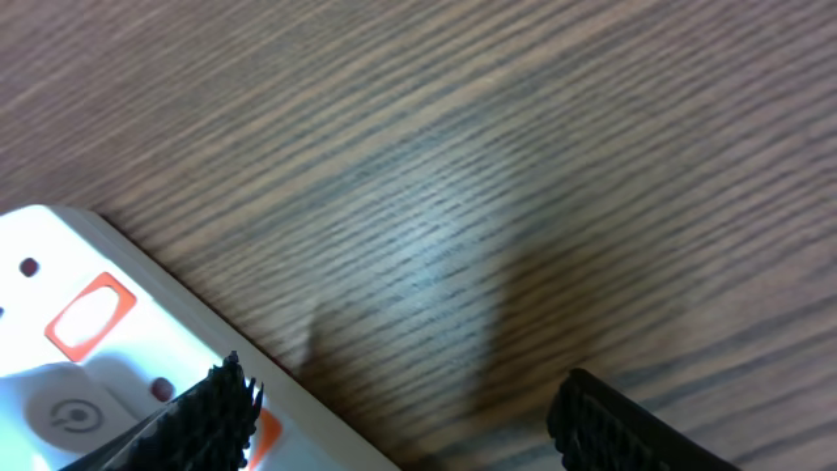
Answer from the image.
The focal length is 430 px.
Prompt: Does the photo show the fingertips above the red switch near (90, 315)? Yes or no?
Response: No

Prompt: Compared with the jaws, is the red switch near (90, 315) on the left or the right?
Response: Left

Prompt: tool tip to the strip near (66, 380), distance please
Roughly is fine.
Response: 8 cm

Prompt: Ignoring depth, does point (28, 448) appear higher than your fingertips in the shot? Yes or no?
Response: No

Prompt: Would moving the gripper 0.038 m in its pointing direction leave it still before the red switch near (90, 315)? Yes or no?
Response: No

